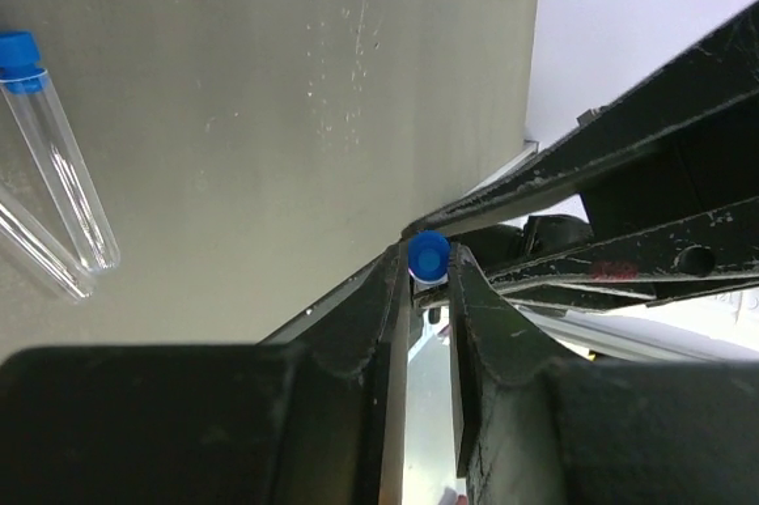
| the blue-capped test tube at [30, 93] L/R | Left |
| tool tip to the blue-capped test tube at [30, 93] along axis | 45 mm |
